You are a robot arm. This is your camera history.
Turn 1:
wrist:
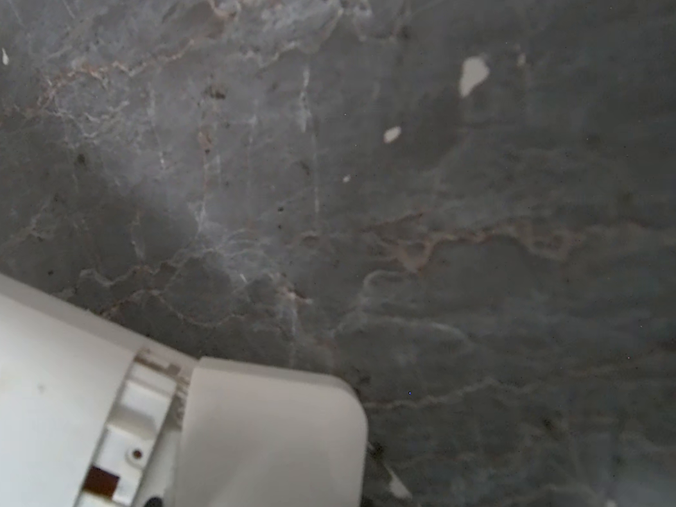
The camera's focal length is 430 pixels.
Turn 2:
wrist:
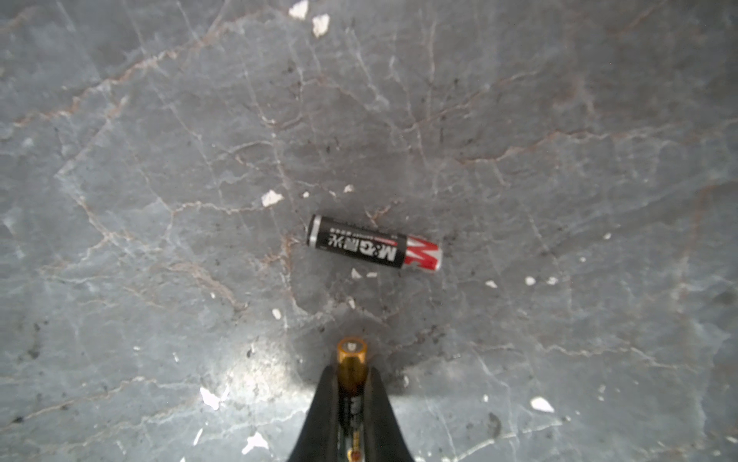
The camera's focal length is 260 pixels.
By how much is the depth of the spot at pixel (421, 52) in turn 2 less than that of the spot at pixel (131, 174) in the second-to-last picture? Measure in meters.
0.029 metres
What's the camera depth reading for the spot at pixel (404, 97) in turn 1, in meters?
around 0.089 metres
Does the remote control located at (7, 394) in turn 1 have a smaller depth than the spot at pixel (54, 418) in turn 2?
yes
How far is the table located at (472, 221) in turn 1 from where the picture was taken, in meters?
around 0.087 metres
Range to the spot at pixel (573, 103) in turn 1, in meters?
around 0.082 metres
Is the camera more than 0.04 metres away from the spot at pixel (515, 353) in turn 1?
yes
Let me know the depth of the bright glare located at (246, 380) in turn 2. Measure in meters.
around 0.098 metres
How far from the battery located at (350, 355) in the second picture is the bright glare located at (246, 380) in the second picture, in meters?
around 0.043 metres
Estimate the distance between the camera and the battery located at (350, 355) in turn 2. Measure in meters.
around 0.087 metres
